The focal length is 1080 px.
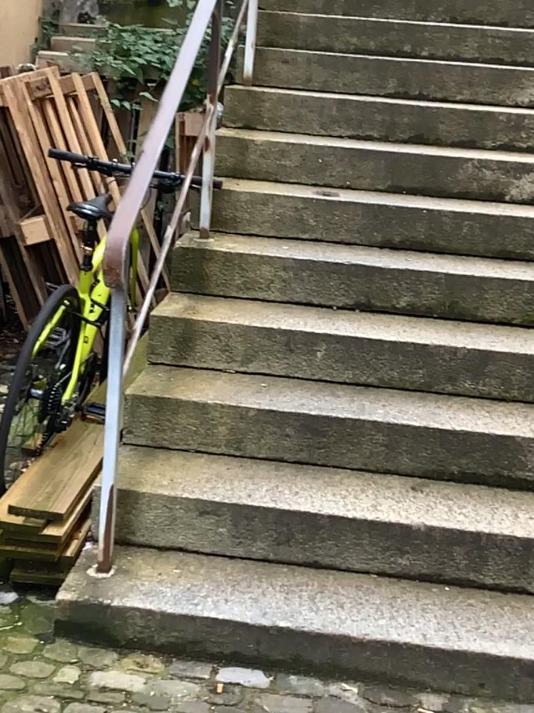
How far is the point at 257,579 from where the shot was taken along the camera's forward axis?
2.88 meters

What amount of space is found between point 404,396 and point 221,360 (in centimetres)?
59

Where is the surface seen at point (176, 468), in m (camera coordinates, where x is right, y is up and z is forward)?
(-0.26, -0.32, 3.11)

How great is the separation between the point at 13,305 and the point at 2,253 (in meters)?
0.23

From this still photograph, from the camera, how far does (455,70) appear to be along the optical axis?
4799 mm

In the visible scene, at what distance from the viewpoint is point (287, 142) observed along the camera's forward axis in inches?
171

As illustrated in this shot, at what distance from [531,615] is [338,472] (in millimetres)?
673

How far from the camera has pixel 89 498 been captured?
9.54 feet

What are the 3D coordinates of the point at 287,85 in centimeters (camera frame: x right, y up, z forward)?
(9, 118, 469)

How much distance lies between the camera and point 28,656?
2.63m

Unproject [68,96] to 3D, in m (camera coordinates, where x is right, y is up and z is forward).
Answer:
(-0.83, 1.09, 4.52)

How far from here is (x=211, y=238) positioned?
3.86m

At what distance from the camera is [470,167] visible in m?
4.26

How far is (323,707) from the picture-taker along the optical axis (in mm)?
2536

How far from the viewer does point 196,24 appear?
3497 millimetres
